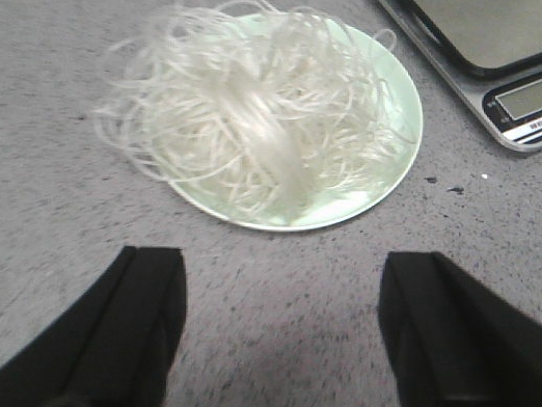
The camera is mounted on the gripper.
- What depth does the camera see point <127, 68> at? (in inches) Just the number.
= 14.8
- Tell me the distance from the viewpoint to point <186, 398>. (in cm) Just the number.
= 26.6
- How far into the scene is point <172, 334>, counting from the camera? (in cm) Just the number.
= 10.4
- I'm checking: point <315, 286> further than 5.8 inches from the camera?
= yes
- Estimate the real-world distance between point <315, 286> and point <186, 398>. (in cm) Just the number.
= 8.9
